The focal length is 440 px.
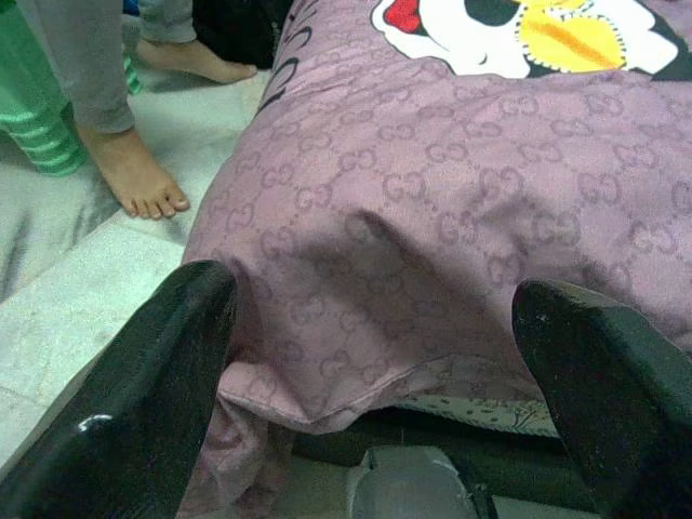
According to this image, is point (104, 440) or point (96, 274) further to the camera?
point (96, 274)

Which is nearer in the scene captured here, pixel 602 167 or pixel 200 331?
pixel 200 331

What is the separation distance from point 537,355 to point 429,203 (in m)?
0.09

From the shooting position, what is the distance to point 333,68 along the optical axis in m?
0.27

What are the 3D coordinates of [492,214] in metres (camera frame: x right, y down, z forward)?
(0.054, -0.017, 0.164)

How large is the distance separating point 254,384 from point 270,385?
0.036ft

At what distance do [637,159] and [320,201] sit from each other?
0.12m

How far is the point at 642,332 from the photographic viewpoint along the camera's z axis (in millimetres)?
69

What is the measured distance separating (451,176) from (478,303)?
0.163 feet

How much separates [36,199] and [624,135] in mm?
934

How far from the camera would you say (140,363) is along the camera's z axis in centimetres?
6.1

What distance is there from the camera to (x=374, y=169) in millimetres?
178

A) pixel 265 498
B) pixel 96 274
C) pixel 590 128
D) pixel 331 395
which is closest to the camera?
pixel 590 128

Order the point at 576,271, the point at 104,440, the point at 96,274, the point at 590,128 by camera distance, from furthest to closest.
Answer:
the point at 96,274
the point at 590,128
the point at 576,271
the point at 104,440

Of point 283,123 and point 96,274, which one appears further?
point 96,274

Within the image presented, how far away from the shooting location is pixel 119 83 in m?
0.70

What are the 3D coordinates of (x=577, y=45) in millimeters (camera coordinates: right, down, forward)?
(137, -127, 261)

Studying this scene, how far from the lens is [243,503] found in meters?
0.39

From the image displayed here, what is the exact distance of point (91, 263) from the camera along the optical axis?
2.405 feet

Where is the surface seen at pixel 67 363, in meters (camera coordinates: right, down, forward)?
(-0.395, 0.148, 0.626)

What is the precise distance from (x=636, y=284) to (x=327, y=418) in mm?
150

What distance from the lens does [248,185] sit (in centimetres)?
20.2

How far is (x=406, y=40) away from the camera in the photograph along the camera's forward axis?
0.28 metres
